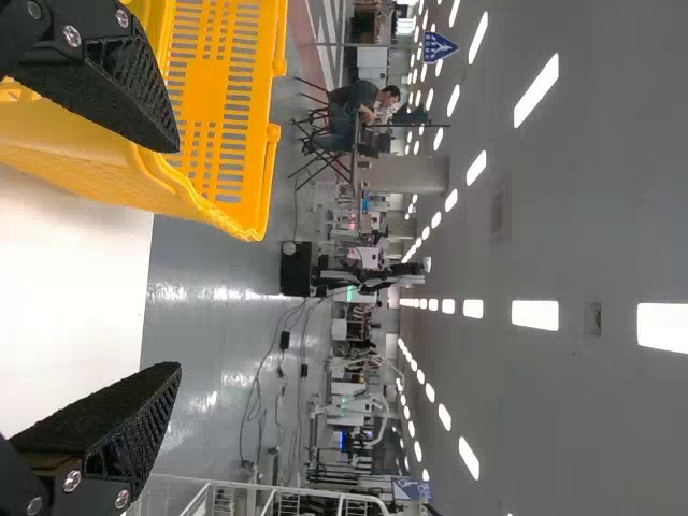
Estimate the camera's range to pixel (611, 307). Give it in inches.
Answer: 120.2 inches
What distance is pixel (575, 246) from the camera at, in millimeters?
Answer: 3627 millimeters
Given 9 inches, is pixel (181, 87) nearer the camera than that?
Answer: No
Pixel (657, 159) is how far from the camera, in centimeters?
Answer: 262.7 centimeters
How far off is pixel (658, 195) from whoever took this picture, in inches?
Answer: 102.7 inches
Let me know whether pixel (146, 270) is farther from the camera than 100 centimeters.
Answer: No
